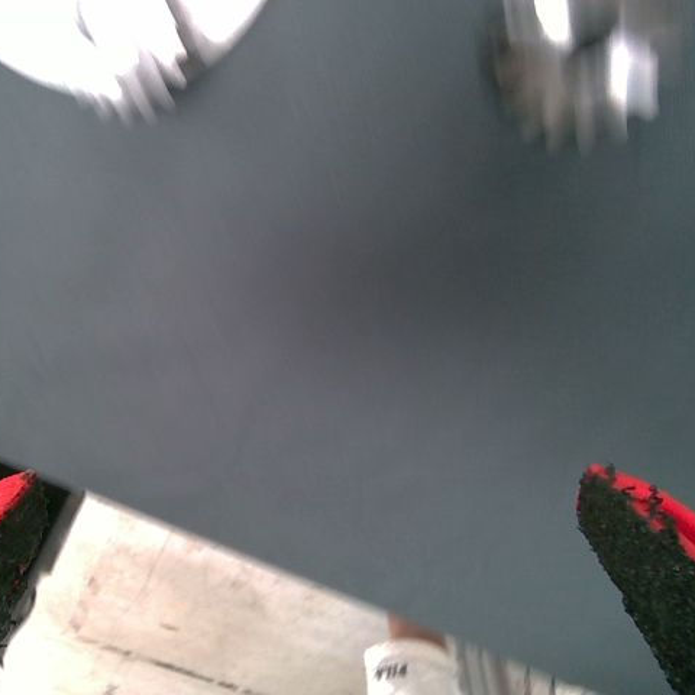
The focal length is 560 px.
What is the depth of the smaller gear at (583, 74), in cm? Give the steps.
Actual size ≈ 5.3 cm
Edges: (494, 74), (658, 74)
Size in pixels = 658 − 494 = 164 px
Depth = focal length × actual size / size in pixels = 560 × 5.3 / 164 = 18.1 cm
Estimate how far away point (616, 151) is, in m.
0.20
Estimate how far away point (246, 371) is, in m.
0.28
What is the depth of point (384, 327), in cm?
25.8
